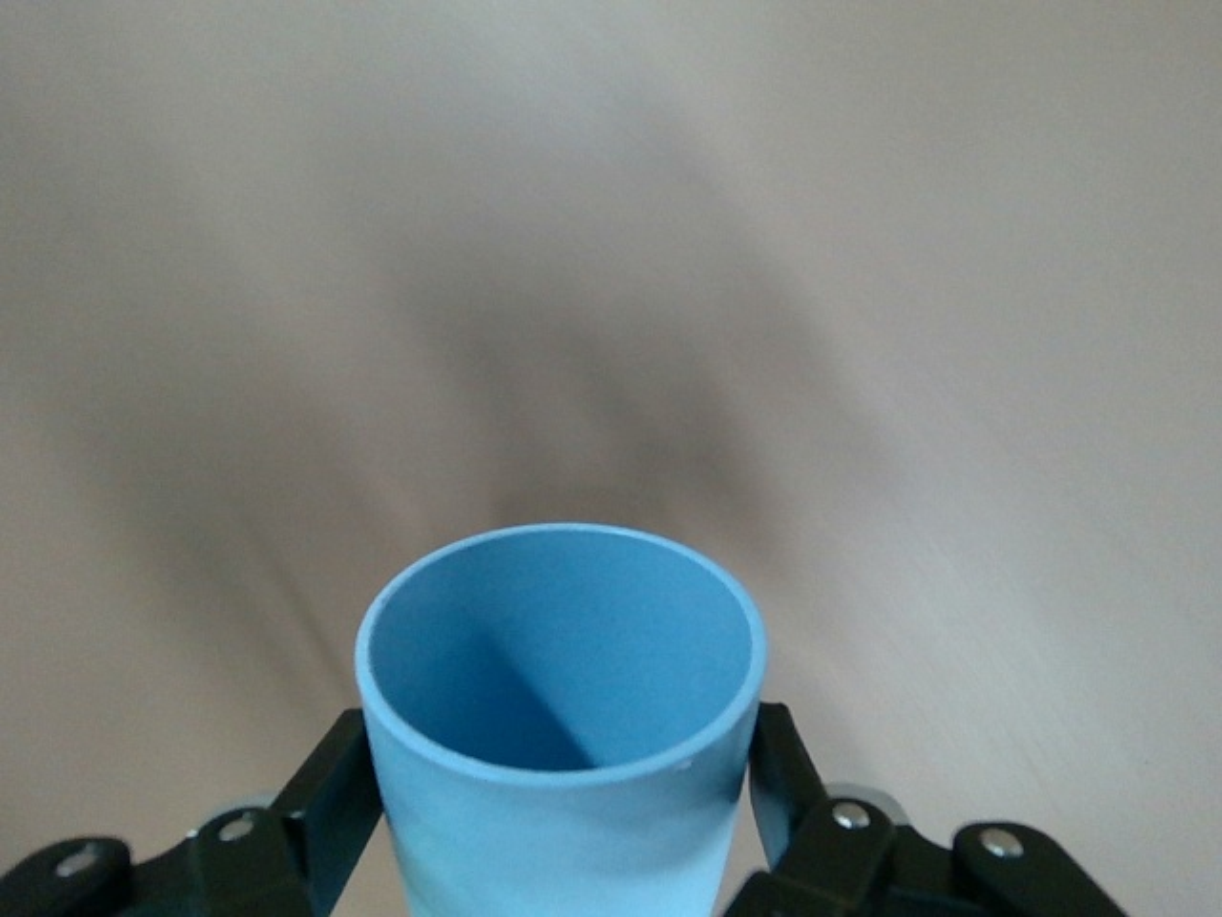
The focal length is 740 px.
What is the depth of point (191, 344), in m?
0.266
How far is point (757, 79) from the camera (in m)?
0.223
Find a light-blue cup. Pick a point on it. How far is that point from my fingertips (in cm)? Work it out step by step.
Where the fingertips would meet: at (567, 730), depth ≈ 16.4 cm
Light-blue cup: at (558, 677), depth ≈ 17.9 cm
Forward = object depth - fingertip depth = 17.9 - 16.4 = 1.5 cm
Right of the fingertips ≈ -0.3 cm
Down from the fingertips ≈ -0.7 cm
Distance = sqrt(forward^2 + right^2 + down^2) = sqrt(1.5^2 + (-0.3)^2 + (-0.7)^2) = 1.7 cm
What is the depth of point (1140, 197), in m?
0.205
